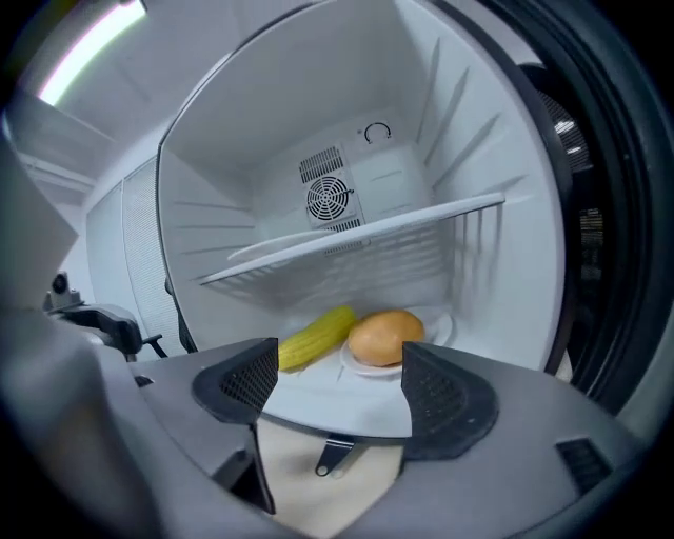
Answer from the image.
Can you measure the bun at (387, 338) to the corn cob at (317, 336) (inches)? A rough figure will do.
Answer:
5 inches.
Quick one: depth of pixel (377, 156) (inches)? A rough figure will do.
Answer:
9 inches.
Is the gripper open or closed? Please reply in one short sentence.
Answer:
The gripper is open.
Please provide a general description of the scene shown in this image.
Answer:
The image shows the white interior of a small refrigerator, viewed from a camera mounted on a gripper. A shelf crosses the compartment beneath a vented fan, and below it lie a yellow, corn-like item and a rounded, light-brown item on a white plate. A room with a bright ceiling light is visible at the left.
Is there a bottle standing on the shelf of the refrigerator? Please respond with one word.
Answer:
No
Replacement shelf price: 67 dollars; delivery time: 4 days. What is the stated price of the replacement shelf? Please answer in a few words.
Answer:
67 dollars
